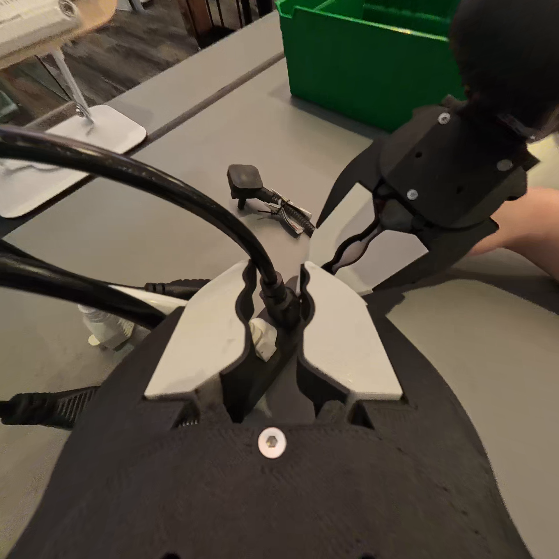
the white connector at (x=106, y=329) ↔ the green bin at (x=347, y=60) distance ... 388 millimetres
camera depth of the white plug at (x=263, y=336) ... 177 millimetres
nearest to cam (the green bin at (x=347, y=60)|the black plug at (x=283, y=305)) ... the black plug
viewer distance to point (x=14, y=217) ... 303 millimetres
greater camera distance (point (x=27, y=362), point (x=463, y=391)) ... point (x=27, y=362)
